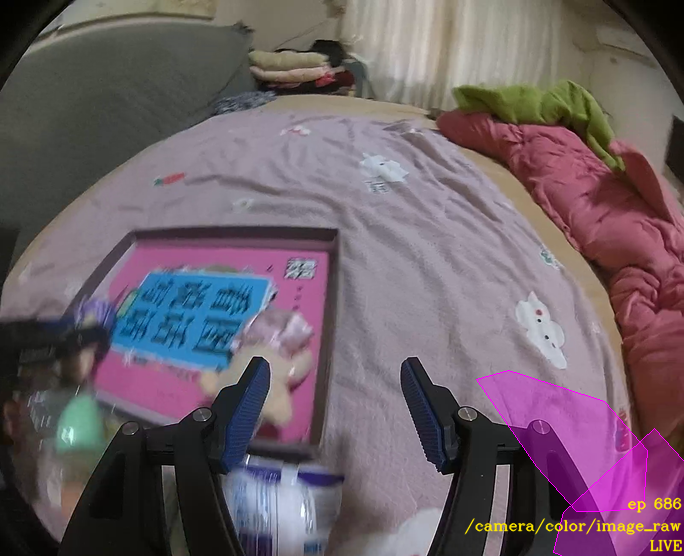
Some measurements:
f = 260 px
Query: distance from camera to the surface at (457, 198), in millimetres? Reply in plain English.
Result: About 411 millimetres.
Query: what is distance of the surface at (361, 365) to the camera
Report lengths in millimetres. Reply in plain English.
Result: Roughly 201 millimetres from the viewpoint.
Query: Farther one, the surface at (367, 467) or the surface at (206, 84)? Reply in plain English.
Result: The surface at (206, 84) is further.
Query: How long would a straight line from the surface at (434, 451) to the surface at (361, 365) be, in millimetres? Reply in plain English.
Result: About 134 millimetres.
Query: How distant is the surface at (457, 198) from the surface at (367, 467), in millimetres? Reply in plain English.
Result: Straight line: 432 millimetres.
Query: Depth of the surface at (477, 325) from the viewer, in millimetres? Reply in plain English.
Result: It's roughly 231 millimetres from the lens.
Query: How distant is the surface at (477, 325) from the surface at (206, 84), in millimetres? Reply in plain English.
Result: My estimate is 1396 millimetres.
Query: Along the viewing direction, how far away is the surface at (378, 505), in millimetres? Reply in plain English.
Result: It's roughly 128 millimetres from the lens.
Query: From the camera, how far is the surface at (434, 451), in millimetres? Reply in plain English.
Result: Estimated at 67 millimetres.
